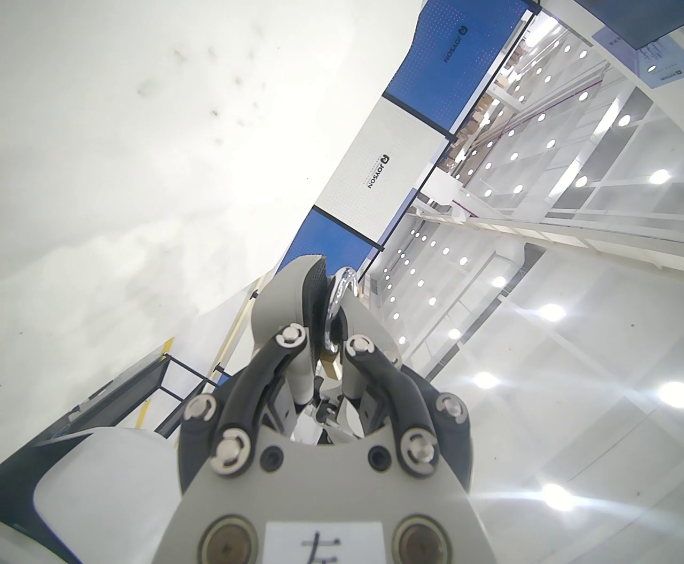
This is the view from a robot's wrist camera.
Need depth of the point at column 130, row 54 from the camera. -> I'd estimate 9.3 cm.
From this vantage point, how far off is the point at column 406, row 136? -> 272.9 cm or so.
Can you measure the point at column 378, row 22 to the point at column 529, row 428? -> Close to 777.6 cm.
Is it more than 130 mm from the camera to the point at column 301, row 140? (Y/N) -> Y.
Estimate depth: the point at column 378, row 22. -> The camera is 28.1 cm from the point at column 378, row 22.
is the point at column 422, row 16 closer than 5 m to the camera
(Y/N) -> Y.
